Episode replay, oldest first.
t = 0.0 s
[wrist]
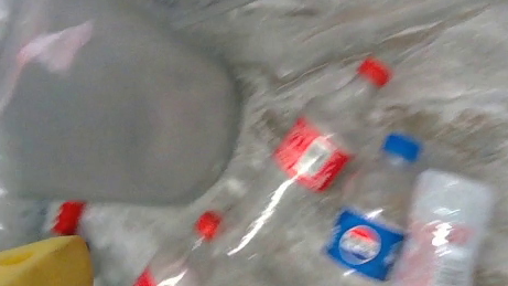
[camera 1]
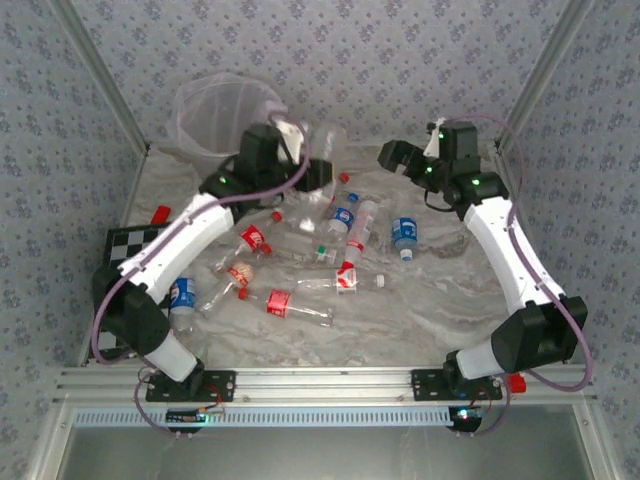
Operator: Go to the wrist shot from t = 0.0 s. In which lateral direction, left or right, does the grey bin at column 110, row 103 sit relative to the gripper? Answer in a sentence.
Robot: Compared with the jaws, the grey bin at column 110, row 103 is off to the left.
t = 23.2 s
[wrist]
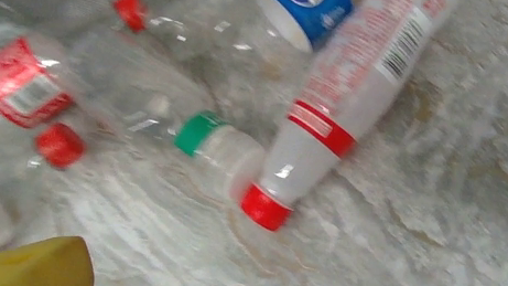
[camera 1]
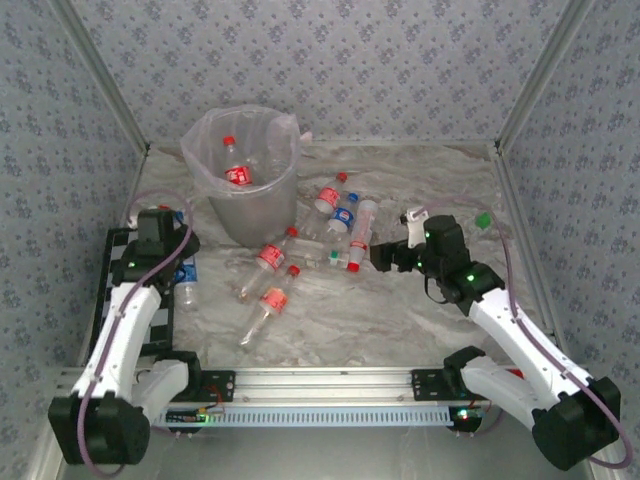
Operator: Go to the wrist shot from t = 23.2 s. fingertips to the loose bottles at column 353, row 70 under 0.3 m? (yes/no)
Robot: yes
